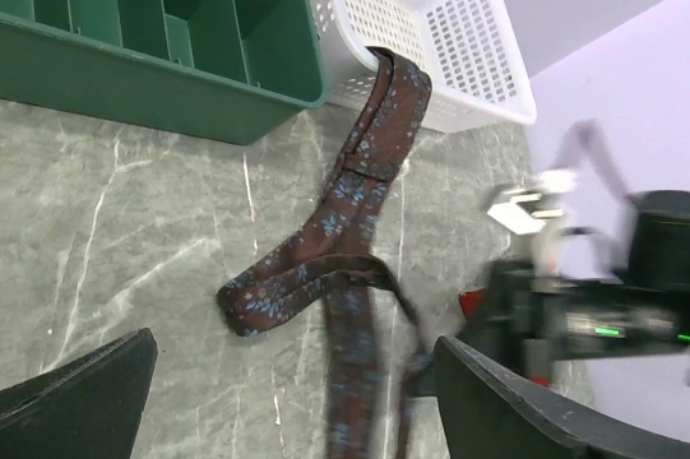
1. How far in the gripper's pointing direction does the green tray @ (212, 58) lie beyond the fingertips?
Approximately 29.9 centimeters
2. To get my fingers lined up with the green tray, which way and how far do I move sideways?
Left: 7.4 centimeters
